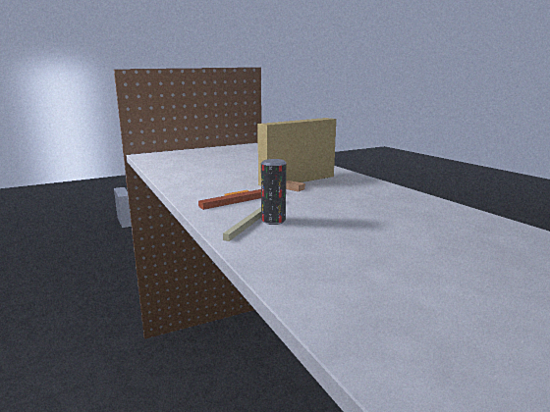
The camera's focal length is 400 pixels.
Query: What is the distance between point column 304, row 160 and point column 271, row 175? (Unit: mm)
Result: Around 383mm.
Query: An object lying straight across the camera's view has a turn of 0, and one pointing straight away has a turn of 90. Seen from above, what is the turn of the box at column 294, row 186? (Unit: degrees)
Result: Around 38°.
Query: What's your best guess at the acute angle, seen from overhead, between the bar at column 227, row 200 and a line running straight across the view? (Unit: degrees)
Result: Around 35°.
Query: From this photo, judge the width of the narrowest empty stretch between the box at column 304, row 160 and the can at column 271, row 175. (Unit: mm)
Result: Around 242mm.
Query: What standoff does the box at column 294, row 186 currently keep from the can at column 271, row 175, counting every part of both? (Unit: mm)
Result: Around 218mm.
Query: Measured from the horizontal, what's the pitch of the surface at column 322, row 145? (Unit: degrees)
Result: Around 90°.
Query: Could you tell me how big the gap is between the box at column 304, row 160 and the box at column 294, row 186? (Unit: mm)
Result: Around 12mm.
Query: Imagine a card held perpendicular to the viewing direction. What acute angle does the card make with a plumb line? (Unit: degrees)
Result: Around 18°.
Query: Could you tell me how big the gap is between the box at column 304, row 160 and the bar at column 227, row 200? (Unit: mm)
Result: Around 42mm.
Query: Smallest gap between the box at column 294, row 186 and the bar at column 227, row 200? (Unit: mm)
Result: Around 36mm.
